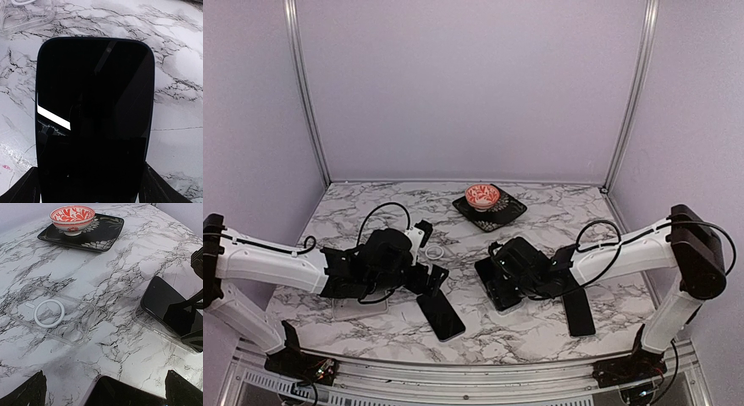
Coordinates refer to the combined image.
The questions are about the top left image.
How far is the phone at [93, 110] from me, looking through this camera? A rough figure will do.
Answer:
0.08 meters
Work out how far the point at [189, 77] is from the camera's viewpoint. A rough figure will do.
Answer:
0.14 meters
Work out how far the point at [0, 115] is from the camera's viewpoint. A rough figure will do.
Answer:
0.12 meters
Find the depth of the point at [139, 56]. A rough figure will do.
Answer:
0.08 meters
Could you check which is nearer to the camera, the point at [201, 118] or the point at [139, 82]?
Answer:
the point at [139, 82]
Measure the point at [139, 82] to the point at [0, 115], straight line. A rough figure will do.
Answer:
0.13 meters
